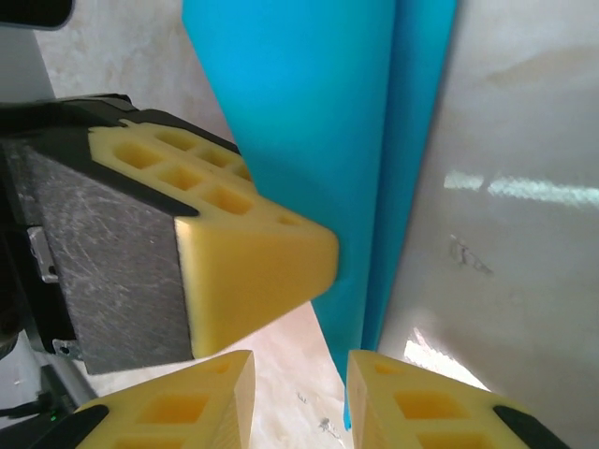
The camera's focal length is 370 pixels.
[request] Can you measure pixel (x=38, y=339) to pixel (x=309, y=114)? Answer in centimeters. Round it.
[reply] 9 centimeters
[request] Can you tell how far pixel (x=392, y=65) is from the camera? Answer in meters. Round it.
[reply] 0.10 meters
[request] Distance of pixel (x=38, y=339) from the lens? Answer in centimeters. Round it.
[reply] 9 centimeters
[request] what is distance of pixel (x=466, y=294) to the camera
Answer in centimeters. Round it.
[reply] 10 centimeters
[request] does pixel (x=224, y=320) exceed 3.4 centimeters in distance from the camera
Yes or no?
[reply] yes
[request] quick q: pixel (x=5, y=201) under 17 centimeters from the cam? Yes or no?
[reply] yes
